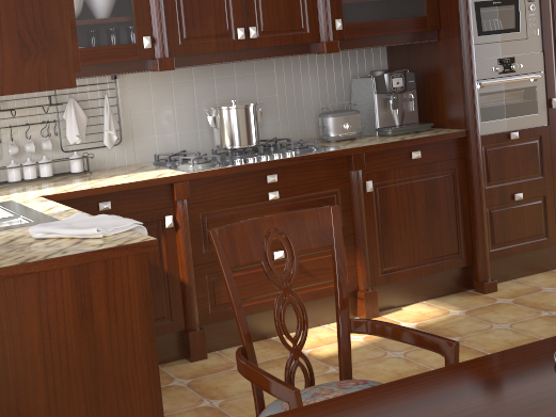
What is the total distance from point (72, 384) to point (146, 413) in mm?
244

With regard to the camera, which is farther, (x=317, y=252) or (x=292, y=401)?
(x=317, y=252)

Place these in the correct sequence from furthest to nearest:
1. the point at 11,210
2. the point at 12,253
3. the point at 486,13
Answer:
the point at 486,13 → the point at 11,210 → the point at 12,253

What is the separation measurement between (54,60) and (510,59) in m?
3.01

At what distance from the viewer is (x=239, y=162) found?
4.17m

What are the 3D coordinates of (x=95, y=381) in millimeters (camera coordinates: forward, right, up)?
(2588, -500, -473)

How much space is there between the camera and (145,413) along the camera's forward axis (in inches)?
105

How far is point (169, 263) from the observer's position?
4.04m

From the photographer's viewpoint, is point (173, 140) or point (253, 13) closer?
point (253, 13)

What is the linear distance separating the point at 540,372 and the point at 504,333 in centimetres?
268

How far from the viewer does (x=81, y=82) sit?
171 inches

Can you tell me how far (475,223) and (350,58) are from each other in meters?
1.08

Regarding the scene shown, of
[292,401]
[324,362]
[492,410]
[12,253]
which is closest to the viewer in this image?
[492,410]

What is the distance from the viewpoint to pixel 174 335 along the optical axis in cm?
411

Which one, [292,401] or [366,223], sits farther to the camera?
[366,223]

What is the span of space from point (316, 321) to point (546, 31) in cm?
193

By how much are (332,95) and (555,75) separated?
1.15 meters

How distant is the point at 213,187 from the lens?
4102 millimetres

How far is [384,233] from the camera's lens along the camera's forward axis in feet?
15.0

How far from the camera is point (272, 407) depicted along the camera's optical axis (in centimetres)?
201

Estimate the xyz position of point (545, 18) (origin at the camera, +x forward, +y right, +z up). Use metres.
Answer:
(4.95, 1.37, 0.98)

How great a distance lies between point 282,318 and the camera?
211 centimetres

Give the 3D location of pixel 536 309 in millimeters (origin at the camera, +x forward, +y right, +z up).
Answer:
(4501, 1167, -455)
